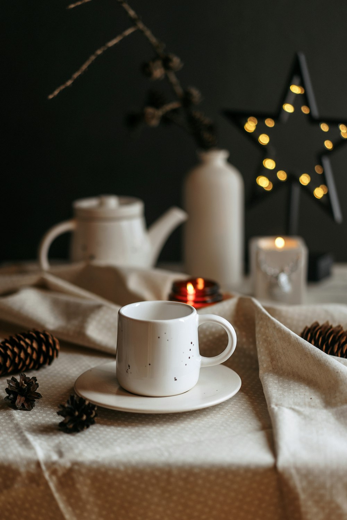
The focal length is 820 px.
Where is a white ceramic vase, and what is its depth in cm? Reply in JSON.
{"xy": [214, 219], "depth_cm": 121.5}
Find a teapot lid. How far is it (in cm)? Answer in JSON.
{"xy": [109, 207], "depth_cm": 116.7}
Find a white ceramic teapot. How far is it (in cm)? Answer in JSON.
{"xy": [112, 232], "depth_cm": 115.3}
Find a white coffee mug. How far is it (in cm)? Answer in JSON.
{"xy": [164, 347], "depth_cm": 79.0}
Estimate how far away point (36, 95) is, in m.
1.363
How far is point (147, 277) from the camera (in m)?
1.058
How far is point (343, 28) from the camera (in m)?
1.300
